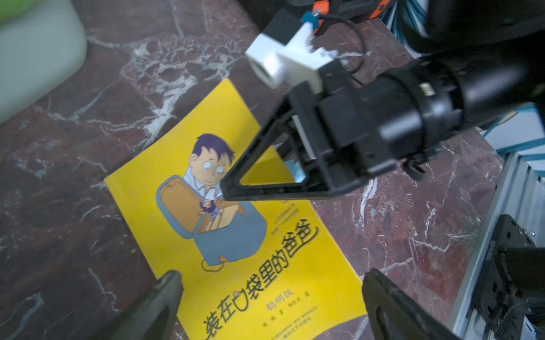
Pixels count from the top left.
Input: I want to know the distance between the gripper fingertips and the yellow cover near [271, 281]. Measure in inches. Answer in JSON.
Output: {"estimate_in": 2.3}
